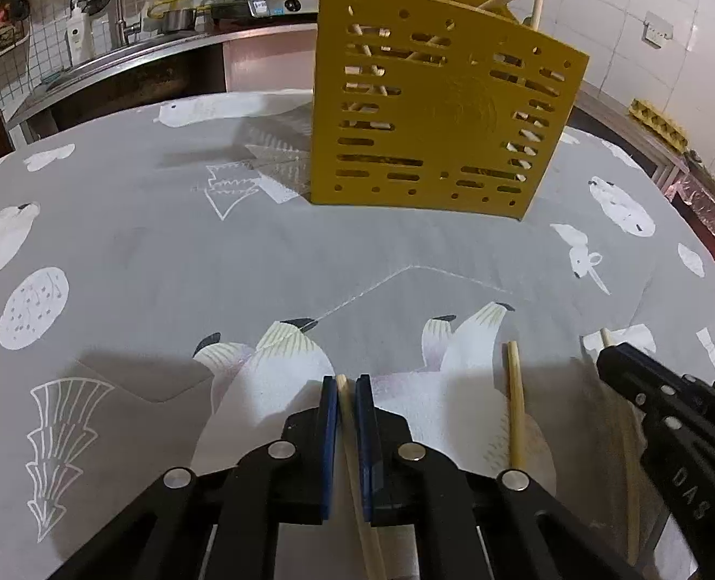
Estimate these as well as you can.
I'm wondering how far pixel (x=413, y=161) is from pixel (x=573, y=261). Report lengths in meters. A rough figure will do.
Answer:
about 0.13 meters
Say whether pixel (x=573, y=261) is located less than 0.09 meters from the camera that shot this.
Answer:
no
Straight-line distance, pixel (x=265, y=77) to pixel (x=567, y=384)? Report lengths in meters. A rough figure will do.
Answer:
about 1.08 meters
